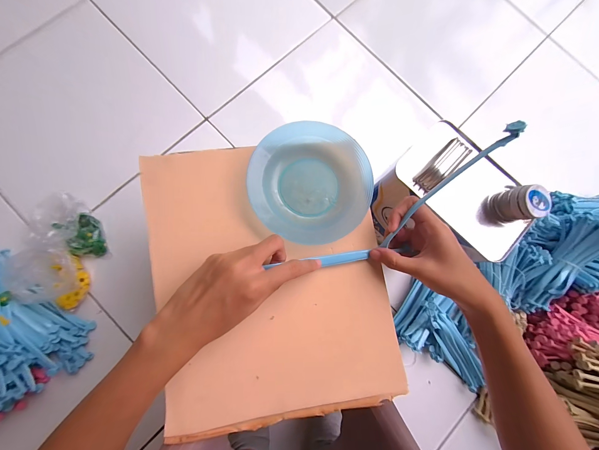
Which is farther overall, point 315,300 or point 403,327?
point 403,327

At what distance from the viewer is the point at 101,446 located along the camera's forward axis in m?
0.195

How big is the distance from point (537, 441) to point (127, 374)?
1.162 feet

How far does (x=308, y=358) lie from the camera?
26.3 cm

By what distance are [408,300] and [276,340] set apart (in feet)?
1.113

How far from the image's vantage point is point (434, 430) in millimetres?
471

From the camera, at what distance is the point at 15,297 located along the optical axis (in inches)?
16.21

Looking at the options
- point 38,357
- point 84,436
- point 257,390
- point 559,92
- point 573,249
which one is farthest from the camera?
point 559,92

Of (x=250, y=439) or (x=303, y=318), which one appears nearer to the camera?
(x=303, y=318)

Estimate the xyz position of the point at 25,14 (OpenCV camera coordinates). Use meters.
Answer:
(-1.141, -0.876, 1.050)

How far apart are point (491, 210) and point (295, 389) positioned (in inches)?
12.07

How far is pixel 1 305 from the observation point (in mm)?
398

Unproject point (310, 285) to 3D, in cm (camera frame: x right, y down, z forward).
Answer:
(1.2, 6.5, 26.8)

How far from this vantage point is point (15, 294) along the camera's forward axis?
16.25 inches

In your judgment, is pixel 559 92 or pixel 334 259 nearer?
pixel 334 259

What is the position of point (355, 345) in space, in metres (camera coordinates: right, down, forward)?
(0.058, 0.123, 0.258)

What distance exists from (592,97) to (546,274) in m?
0.558

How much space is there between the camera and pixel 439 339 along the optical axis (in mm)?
475

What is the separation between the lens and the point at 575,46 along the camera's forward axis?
2.737 ft

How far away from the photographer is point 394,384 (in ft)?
0.828

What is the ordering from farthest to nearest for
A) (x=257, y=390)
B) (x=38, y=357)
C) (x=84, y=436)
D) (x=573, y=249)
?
1. (x=573, y=249)
2. (x=38, y=357)
3. (x=257, y=390)
4. (x=84, y=436)

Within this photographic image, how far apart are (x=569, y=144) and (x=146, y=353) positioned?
1053mm

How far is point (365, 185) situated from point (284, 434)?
501 millimetres
